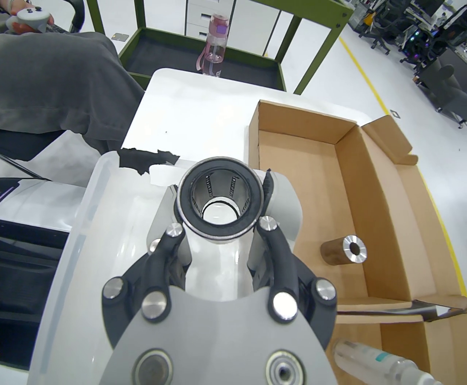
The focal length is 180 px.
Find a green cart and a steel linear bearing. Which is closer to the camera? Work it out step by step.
Green cart: at (243, 57), depth ≈ 80.3 cm
Steel linear bearing: at (218, 231), depth ≈ 10.0 cm
Compare the depths: 10.0 < 80.3
Closer to the camera: steel linear bearing
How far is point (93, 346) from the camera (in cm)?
18.6
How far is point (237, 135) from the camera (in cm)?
36.6
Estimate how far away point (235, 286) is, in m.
0.243
